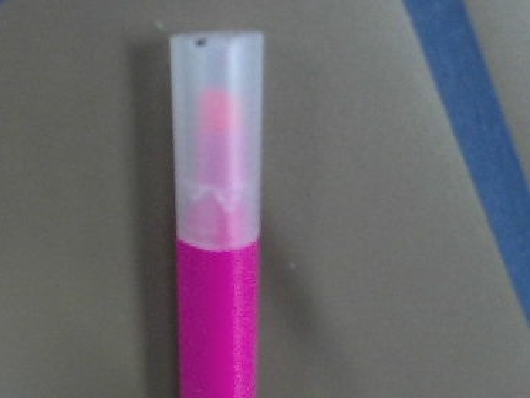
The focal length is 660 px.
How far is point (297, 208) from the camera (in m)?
0.130
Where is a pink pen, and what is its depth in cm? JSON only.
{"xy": [216, 67], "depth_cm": 10.5}
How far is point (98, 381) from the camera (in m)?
0.142
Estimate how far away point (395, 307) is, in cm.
14.1
